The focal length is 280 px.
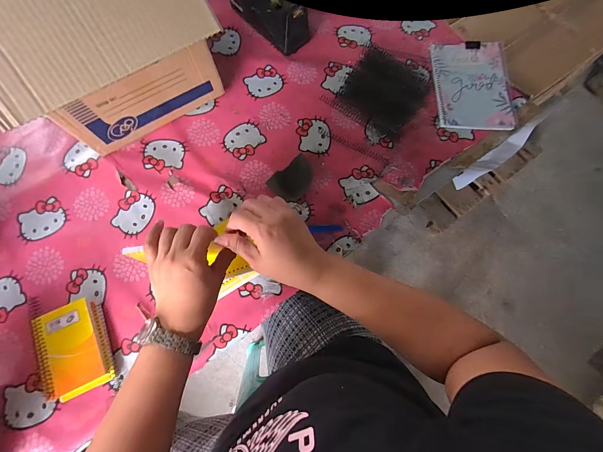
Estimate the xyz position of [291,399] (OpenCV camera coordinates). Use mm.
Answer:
(-10, 166, 267)

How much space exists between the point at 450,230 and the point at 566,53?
671 millimetres

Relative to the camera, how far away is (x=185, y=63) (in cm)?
49.4

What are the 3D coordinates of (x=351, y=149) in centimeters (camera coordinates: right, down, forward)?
(10.2, -15.8, 57.8)

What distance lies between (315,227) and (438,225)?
0.87 m

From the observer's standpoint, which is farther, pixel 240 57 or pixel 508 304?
pixel 508 304

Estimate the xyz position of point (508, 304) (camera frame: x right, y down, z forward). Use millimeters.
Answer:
(839, 321, 1137)

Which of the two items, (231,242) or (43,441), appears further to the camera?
(43,441)

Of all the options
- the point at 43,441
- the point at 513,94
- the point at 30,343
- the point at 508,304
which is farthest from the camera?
the point at 508,304

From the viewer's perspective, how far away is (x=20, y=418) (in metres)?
0.43

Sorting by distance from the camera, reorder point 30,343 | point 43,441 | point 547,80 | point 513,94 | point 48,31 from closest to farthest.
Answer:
1. point 48,31
2. point 43,441
3. point 30,343
4. point 513,94
5. point 547,80

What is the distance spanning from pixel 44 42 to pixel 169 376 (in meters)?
0.39

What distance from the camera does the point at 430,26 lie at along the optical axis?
2.172 feet

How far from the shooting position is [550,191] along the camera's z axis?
48.29 inches

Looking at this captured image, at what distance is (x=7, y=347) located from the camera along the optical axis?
1.509 feet

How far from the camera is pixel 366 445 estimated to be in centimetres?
19.2

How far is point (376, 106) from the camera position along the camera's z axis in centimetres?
59.6

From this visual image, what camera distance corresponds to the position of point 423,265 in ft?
3.97

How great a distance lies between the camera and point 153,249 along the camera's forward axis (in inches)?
12.80

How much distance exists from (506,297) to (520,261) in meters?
0.15

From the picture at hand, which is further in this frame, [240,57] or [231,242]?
[240,57]

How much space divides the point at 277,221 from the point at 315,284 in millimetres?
85

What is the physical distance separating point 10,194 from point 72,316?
286 millimetres
